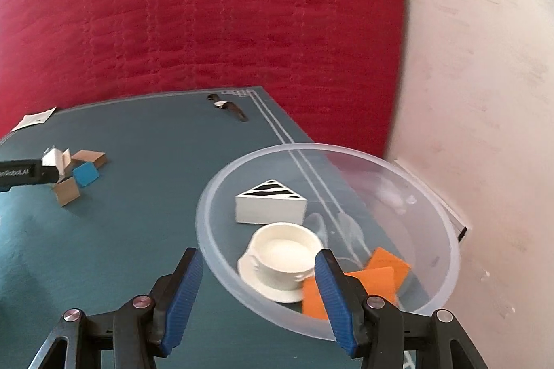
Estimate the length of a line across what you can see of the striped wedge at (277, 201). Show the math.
True size ≈ 6.1 cm
Edges: (235, 201), (307, 202)
Size in the image = √((307 − 235)² + (202 − 201)²) = 72 px
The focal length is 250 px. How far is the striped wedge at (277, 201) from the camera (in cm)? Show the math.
Distance from the camera = focal length × true size / size in the image = 250 × 6.1 / 72 = 21.2 cm
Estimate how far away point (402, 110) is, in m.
0.762
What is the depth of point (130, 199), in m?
0.248
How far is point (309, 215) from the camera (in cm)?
23.3
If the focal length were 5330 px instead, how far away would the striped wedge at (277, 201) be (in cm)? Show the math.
Distance from the camera = focal length × true size / size in the image = 5330 × 6.1 / 72 = 451.6 cm
